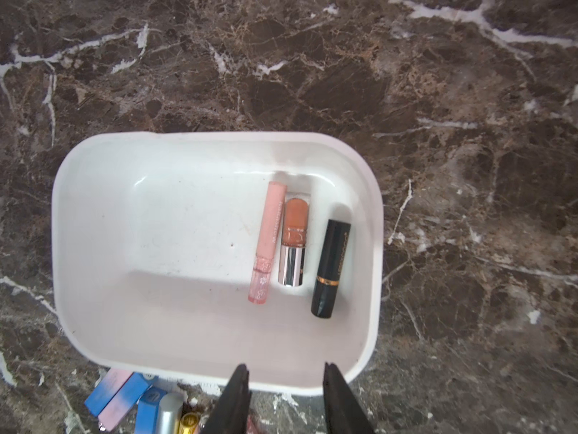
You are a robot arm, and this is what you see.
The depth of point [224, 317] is 9.2 inches.
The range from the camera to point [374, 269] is 6.0 inches.
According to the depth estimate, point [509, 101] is 7.9 inches from the camera.
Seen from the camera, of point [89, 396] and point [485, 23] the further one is point [89, 396].
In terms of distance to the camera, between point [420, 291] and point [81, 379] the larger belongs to point [81, 379].
